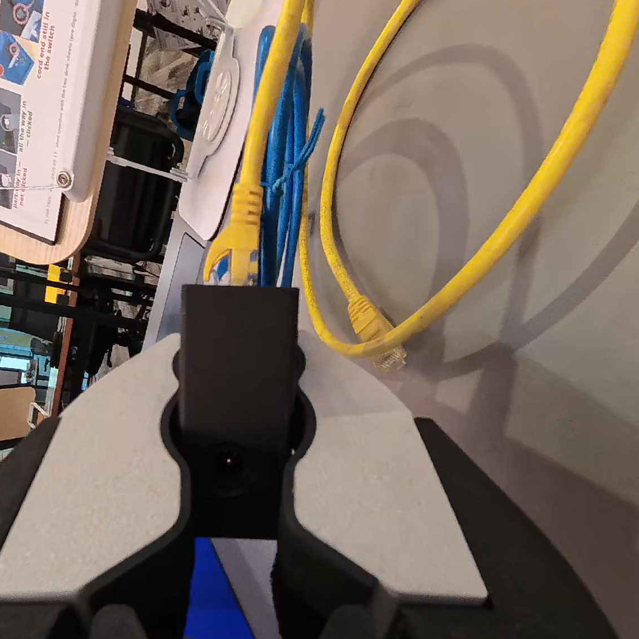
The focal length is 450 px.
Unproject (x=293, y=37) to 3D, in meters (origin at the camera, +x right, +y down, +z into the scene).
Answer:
(-0.010, -0.075, 0.134)

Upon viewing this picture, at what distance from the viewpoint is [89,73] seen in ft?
0.98

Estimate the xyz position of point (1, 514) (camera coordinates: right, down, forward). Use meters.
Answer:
(-0.051, 0.031, 0.061)

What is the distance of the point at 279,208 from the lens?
14.5cm

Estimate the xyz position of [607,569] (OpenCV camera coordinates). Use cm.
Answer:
(7.1, 6.5, 12.3)

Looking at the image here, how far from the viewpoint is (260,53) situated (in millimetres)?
160

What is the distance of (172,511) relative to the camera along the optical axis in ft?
0.22

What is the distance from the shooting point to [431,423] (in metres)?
0.10

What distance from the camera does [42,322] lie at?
2.81 meters

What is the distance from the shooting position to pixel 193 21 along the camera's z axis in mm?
2070

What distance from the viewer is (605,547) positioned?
0.12 metres

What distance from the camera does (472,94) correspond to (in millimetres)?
199

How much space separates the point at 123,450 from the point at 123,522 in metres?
0.02
